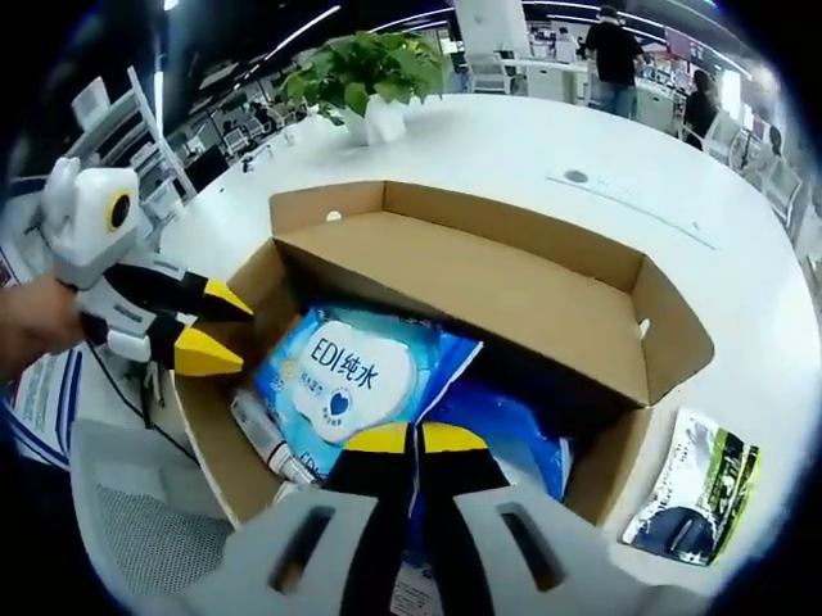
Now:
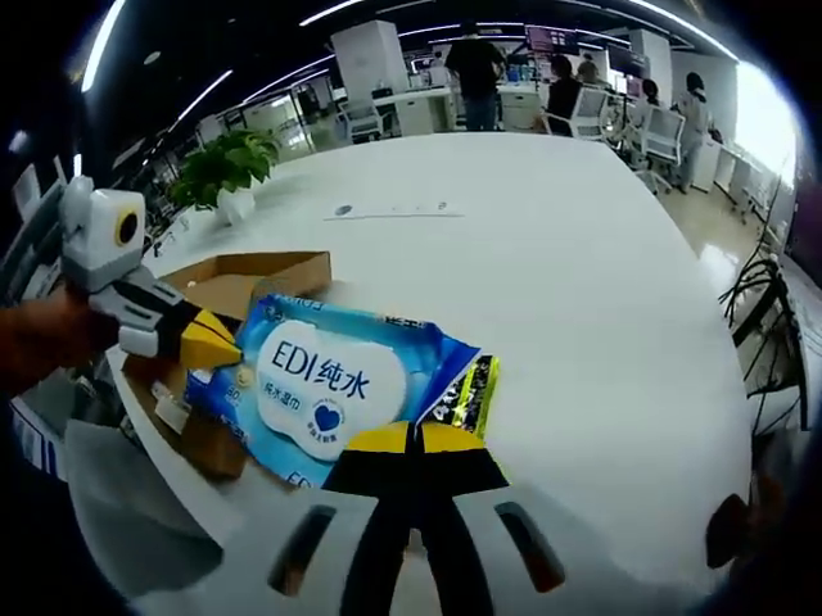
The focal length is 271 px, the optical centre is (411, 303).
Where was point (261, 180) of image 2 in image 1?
[422, 99]
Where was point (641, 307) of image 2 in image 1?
out of view
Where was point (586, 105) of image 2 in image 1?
[718, 130]
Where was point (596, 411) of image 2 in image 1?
out of view
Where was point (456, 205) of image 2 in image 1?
[706, 231]
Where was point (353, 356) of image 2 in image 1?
moved
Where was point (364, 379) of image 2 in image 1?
moved
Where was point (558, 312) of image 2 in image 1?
out of view
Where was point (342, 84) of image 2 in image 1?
[460, 37]
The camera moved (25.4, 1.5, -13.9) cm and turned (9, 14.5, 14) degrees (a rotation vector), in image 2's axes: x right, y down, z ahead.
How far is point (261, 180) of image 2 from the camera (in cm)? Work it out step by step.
Same point in image 1: (422, 99)
Lens distortion: too large to triangulate
Depth by eye ≈ 69.0 cm
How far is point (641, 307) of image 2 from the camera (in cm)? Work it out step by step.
Same point in image 1: out of view, so can't triangulate
Depth by eye ≈ 24.3 cm
